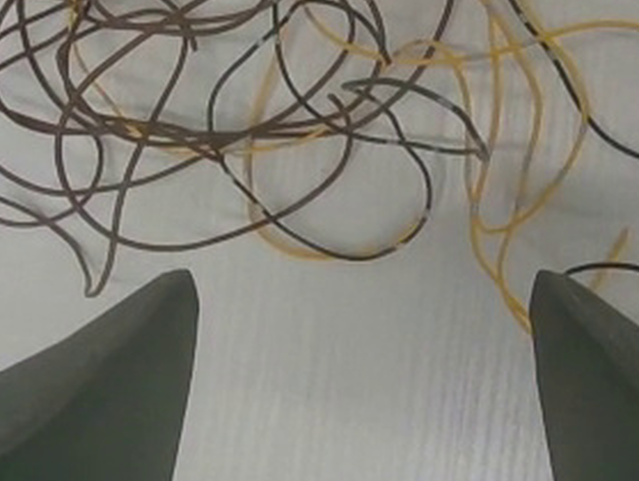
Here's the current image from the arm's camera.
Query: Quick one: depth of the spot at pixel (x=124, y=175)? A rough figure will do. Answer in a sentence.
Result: The depth is 11 in.
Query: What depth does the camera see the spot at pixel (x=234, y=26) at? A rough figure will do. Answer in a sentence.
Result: It's roughly 11 in from the lens.
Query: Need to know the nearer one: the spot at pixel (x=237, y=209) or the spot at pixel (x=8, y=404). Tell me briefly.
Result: The spot at pixel (x=8, y=404), it seems.
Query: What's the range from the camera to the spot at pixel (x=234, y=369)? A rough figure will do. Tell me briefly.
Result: 11 in or so.
